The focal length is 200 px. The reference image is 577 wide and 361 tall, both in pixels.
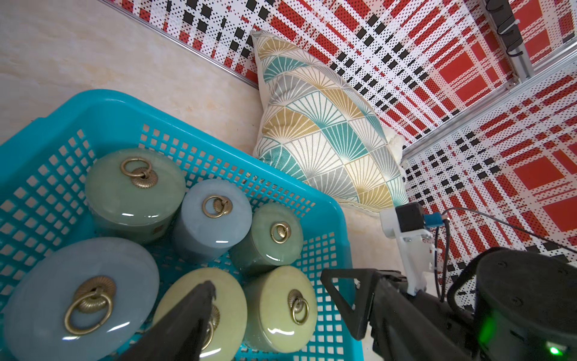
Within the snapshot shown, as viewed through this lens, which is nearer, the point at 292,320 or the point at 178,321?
the point at 178,321

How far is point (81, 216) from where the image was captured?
225 millimetres

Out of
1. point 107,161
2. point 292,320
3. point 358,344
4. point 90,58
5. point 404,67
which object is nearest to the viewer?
point 107,161

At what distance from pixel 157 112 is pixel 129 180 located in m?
0.080

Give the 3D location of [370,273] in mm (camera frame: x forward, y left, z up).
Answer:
(218, -86, -96)

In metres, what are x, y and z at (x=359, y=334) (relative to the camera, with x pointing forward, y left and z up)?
(0.207, -0.071, -0.150)

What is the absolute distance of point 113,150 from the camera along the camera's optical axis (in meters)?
0.230

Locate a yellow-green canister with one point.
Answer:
(174, 300)

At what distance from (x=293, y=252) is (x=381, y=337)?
6.98 inches

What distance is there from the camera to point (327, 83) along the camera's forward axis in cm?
39.6

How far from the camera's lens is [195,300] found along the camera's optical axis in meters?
0.084

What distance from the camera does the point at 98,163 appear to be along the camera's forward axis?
0.182 metres

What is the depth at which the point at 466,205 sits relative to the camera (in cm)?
68.3

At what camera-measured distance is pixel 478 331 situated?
14.6 centimetres

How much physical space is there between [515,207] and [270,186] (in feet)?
2.461

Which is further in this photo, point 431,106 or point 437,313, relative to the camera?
point 431,106

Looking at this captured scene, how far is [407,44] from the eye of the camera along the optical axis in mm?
541

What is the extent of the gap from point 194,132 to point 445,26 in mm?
654
